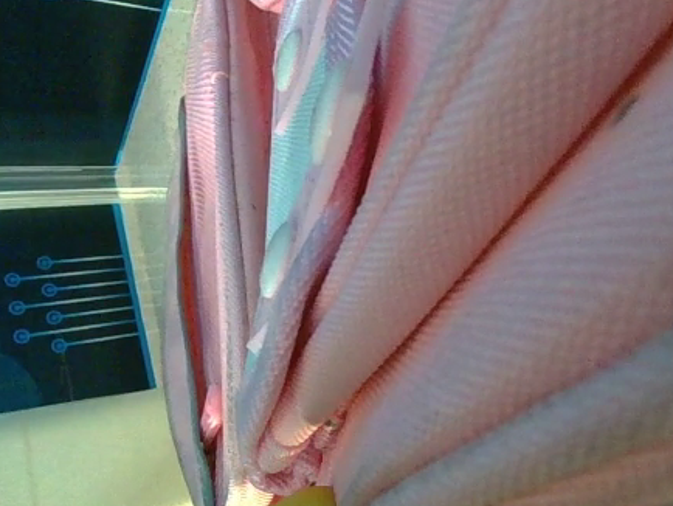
Operator: The spot at (135, 388) or the spot at (95, 45), farther from camera?
Robot: spot at (135, 388)
Operator: Please tell me the depth of the spot at (144, 407) as seen from the camera. I need it in metres. Round it.
Robot: 0.53
Operator: What is the depth value of the spot at (55, 398) (metres)? Round it.
Robot: 0.73
Operator: Report the point-to-point distance between the spot at (58, 253) and the spot at (135, 388). I need it in metres. Round it.
Robot: 0.20
